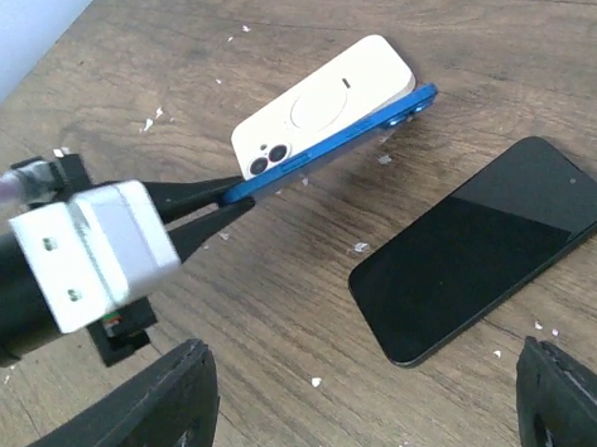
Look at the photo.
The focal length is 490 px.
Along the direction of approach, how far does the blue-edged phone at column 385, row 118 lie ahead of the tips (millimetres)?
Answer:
217 mm more.
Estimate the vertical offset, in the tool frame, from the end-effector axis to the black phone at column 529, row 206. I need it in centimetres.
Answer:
Move the gripper 5.1 cm down.
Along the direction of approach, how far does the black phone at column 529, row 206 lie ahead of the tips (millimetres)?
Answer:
175 mm more.
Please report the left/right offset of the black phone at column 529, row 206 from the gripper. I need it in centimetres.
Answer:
Maybe 9.1 cm to the right.
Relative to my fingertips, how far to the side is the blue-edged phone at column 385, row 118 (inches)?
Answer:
Just about 0.4 in to the right.
